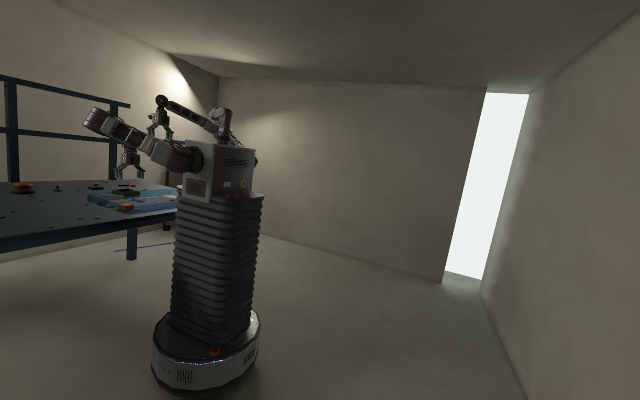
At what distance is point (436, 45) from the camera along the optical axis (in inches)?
84.99

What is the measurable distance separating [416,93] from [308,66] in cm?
133.0

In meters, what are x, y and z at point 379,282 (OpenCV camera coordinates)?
(0.696, 0.965, 3.123)

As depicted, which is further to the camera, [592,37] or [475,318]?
[475,318]

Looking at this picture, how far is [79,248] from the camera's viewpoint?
2.867 meters

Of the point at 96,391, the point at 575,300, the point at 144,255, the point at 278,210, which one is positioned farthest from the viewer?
the point at 278,210

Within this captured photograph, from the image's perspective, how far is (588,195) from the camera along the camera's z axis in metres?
1.542

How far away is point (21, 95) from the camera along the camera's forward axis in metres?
2.290

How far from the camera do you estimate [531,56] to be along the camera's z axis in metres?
2.109

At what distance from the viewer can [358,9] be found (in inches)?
71.42

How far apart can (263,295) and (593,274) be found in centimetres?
228.1

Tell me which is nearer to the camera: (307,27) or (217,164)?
(217,164)

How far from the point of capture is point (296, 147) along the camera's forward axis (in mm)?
3869

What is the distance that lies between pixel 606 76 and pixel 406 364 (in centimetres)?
221.8

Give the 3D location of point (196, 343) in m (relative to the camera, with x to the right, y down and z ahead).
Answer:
(-0.663, 0.771, 1.434)

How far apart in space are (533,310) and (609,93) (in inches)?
57.15

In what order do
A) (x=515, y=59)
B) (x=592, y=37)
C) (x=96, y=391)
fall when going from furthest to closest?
(x=515, y=59)
(x=592, y=37)
(x=96, y=391)

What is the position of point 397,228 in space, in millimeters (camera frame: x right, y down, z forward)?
(1001, 368, 3449)

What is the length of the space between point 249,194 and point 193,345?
85.3 centimetres

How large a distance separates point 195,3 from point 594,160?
9.532 feet

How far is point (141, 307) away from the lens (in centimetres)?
206.0

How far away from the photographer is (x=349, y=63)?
2841 mm
